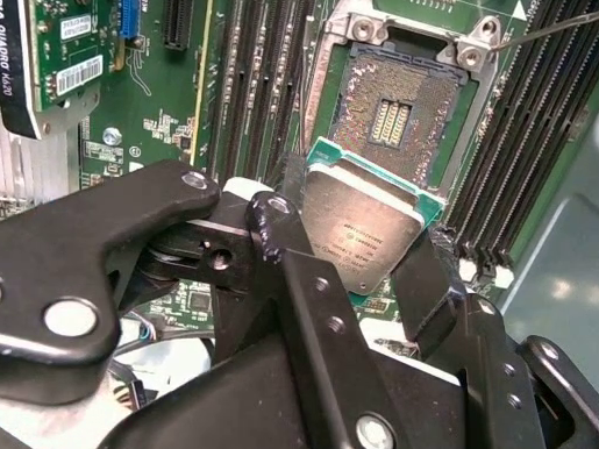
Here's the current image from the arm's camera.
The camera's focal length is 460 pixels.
Operator: What's the distance to the cpu at (357, 225) from the camera position in mm?
Robot: 147 mm
Operator: Measure the straight-line distance from the point at (149, 145) to the point at (109, 9). Answer in mm.
Robot: 62 mm
Operator: Between the graphics card at (43, 45) and the point at (149, 145), which is at greater depth?
Robot: the point at (149, 145)
Operator: How far from the camera would you say the point at (54, 26) is in mm?
Robot: 135 mm
Operator: Say how far the cpu at (357, 225) is from the graphics card at (43, 45). Answer in mm.
Robot: 103 mm
Operator: Identify whichever of the point at (584, 298) and the point at (271, 365) lies farther from the camera.
Robot: the point at (584, 298)
Operator: I want to know how far the point at (54, 26) is from the point at (28, 82). Answer in mm.
Robot: 17 mm
Operator: Seen from the camera, which is farther off, the point at (109, 9) or the point at (107, 322)?
Robot: the point at (109, 9)
